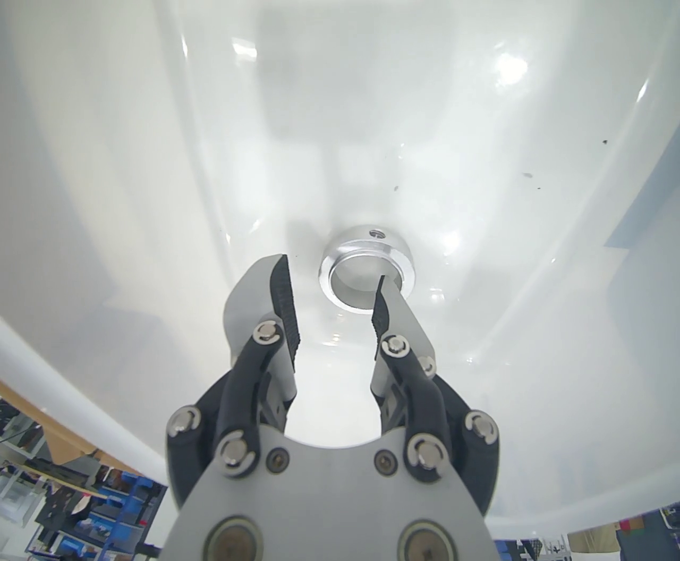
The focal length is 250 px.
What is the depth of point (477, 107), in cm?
9.0
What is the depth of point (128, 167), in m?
0.123
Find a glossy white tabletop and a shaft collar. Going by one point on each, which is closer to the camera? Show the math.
Glossy white tabletop: at (452, 105), depth ≈ 9.1 cm
Shaft collar: at (367, 267), depth ≈ 13.9 cm
Depths: 9.1 < 13.9
Answer: glossy white tabletop
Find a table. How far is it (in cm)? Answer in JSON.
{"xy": [372, 105], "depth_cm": 9.5}
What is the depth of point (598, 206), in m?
0.104
